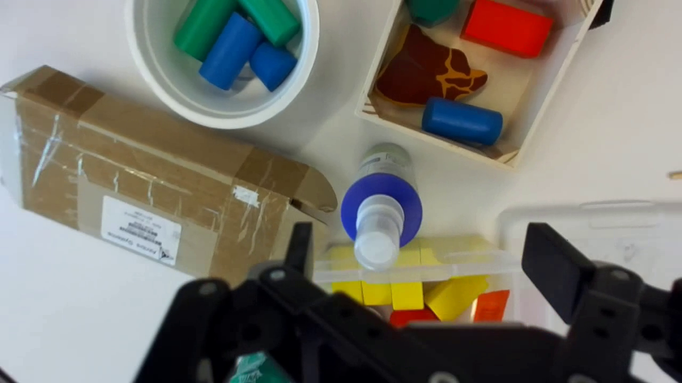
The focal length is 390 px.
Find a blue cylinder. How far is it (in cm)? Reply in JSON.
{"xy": [458, 121], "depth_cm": 32.5}
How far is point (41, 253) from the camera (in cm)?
45.3
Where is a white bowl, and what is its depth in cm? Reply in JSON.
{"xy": [242, 107], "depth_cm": 33.9}
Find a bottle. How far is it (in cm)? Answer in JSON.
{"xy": [382, 204], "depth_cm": 24.0}
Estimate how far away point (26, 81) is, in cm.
33.3
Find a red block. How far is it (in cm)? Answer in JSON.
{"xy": [505, 28], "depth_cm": 30.2}
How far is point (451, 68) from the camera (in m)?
0.34
